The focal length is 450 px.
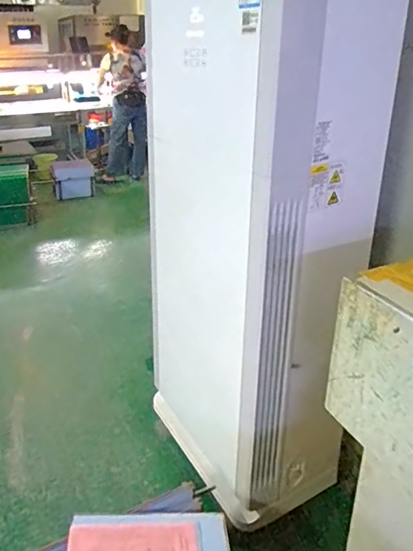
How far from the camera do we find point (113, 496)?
5.934 feet

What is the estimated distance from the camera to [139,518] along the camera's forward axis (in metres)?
1.313

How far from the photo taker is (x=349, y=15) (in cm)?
94.8

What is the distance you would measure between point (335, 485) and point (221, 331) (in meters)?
0.643

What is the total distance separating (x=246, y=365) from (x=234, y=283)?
58.7 cm

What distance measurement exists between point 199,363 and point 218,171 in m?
0.864

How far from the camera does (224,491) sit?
1.766m

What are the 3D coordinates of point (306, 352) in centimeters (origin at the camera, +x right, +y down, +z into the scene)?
(27.9, 20.4, 143.6)

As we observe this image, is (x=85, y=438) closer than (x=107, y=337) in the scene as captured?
Yes

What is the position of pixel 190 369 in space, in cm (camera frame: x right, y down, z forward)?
(-8.9, 37.7, 204.9)

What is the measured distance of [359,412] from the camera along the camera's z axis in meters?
0.856

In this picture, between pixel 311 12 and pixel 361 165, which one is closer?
pixel 311 12

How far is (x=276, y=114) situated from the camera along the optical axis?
3.275 ft

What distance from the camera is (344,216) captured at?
1223mm

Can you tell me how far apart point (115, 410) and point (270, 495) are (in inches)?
34.54

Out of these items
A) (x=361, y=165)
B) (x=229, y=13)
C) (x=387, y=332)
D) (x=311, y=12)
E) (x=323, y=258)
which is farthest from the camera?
(x=323, y=258)

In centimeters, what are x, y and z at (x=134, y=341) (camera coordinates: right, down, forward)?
(-45.6, 36.3, 276.9)

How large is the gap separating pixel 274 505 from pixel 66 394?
1.134 metres

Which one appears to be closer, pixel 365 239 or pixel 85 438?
pixel 365 239

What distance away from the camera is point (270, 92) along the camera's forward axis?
991 millimetres

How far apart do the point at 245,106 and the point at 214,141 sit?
19.2cm

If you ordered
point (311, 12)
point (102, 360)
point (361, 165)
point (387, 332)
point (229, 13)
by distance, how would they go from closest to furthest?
point (387, 332) → point (311, 12) → point (229, 13) → point (361, 165) → point (102, 360)

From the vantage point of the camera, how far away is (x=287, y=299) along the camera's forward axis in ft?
4.102
